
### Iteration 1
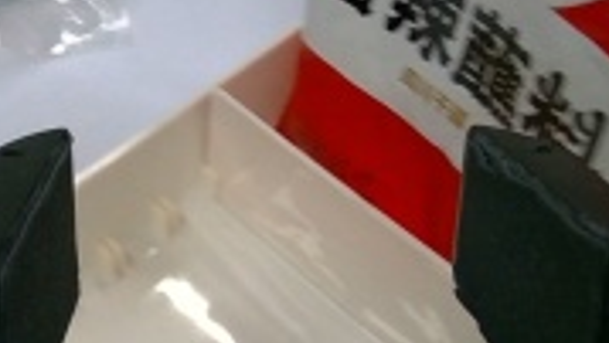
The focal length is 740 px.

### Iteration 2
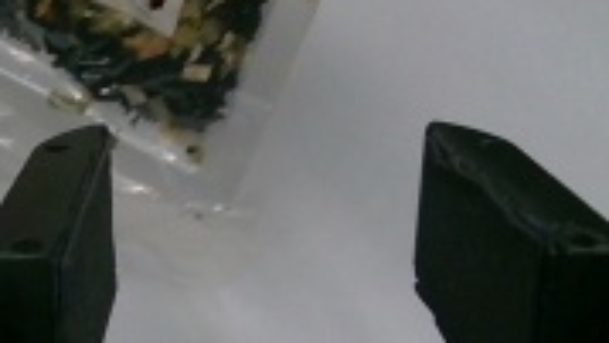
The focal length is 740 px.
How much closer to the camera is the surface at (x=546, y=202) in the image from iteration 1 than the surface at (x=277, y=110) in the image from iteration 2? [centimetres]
24.5 cm
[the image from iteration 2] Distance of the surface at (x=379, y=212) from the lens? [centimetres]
30.1 cm
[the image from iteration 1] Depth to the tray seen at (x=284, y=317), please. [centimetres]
25.8 cm
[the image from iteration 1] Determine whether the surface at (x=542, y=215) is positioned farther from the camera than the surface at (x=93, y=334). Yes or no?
no
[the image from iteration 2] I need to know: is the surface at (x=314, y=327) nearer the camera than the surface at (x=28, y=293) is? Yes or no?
no
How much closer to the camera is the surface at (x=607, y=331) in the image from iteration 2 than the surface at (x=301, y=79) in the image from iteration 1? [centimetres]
18.5 cm
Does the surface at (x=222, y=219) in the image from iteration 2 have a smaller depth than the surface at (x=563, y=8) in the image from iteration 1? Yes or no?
no
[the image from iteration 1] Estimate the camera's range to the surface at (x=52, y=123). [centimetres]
29.9 cm
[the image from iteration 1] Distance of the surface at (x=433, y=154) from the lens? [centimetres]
22.5 cm
